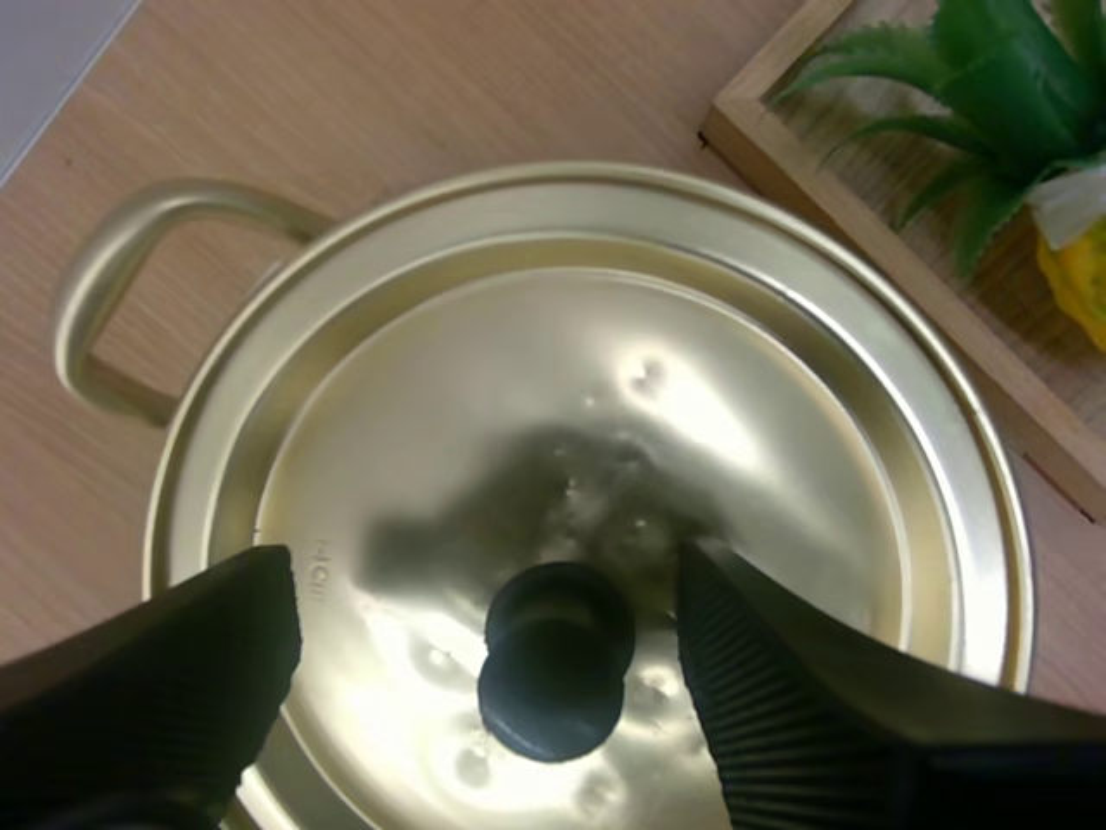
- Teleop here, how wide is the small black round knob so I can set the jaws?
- Probably around 2.2 centimetres.
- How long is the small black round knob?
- Around 3.5 centimetres, longest side.
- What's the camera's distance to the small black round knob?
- 10.3 centimetres or so.
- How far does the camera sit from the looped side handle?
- About 11.2 centimetres.
